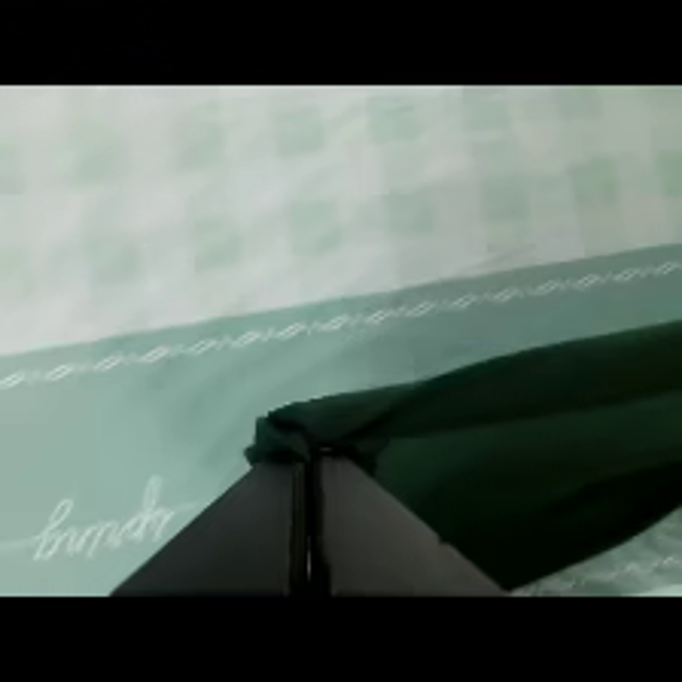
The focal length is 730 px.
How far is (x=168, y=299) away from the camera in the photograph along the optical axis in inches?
21.78

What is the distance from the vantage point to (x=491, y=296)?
57.8cm

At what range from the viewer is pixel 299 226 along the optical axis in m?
0.569

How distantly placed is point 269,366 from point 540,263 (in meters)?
0.232

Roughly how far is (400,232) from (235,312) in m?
0.144

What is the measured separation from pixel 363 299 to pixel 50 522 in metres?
0.284

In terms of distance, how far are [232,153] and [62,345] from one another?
19.6 cm

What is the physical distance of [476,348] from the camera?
57.2cm

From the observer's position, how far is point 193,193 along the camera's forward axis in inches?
22.24

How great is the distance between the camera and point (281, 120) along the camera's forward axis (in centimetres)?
57.8

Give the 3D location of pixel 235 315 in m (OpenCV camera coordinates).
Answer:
(-0.062, -0.029, 0.556)

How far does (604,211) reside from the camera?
59.4 centimetres

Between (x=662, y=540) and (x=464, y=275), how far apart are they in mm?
255

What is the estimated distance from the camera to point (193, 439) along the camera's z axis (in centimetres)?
54.2

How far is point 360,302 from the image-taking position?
567 mm

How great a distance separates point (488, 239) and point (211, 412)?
0.257m

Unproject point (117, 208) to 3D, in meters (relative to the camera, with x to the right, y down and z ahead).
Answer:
(-0.153, -0.110, 0.558)

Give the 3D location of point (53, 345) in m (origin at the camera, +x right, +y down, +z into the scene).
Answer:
(-0.196, -0.005, 0.541)
